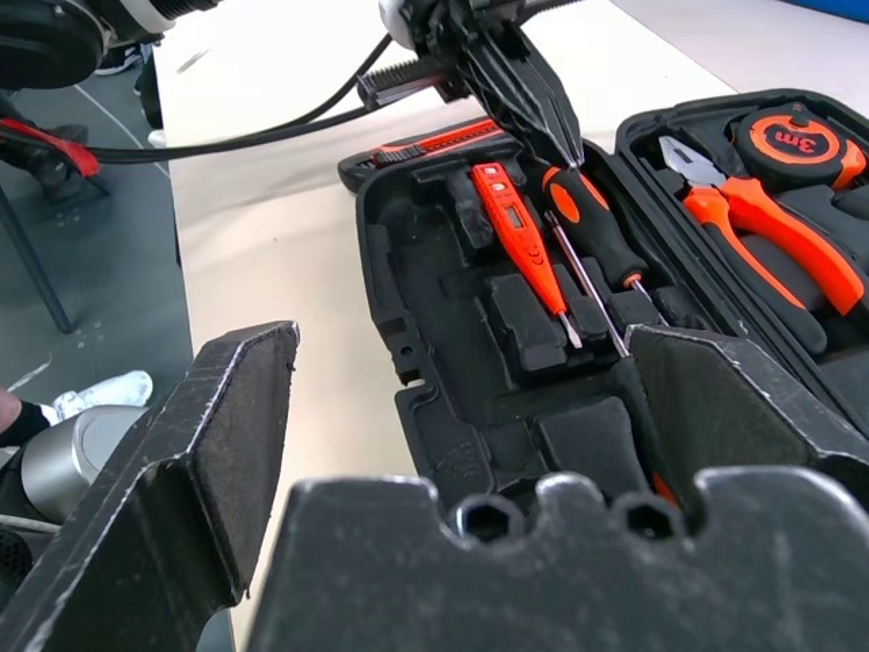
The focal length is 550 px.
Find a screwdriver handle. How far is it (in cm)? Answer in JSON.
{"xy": [598, 232], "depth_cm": 26.0}
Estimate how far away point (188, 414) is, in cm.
6.2
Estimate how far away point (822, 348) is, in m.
0.216
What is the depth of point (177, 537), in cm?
6.0
